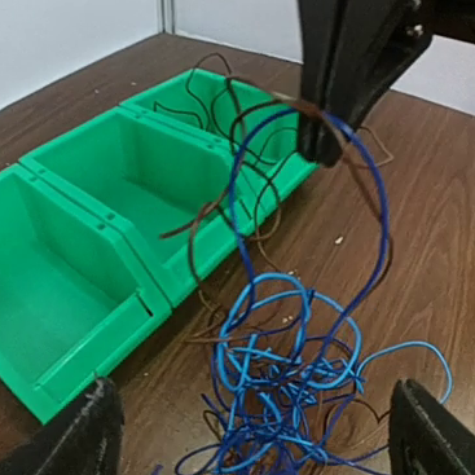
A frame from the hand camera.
the green bins at 20,295 horizontal offset from tool tip (meters; positive means right) ... -0.194
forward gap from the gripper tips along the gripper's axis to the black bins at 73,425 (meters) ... not in view
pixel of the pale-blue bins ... not in view
